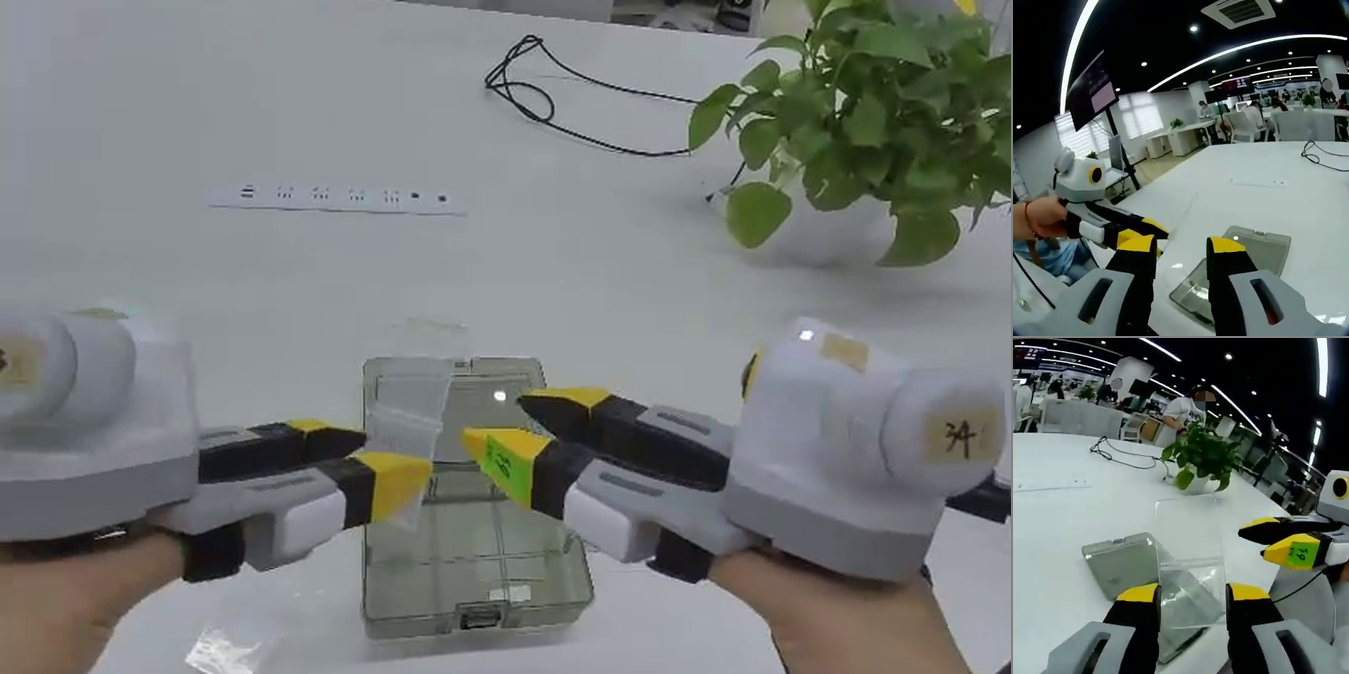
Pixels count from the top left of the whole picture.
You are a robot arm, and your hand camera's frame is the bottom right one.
How far is the spot at (1094, 382) from where the picture was taken? [mm]
3801
What's nearer the camera in this picture, the person near (1188, 408) or the box near (1132, 563)?
box
What's the camera's distance to the spot at (1282, 484)? [mm]
4366
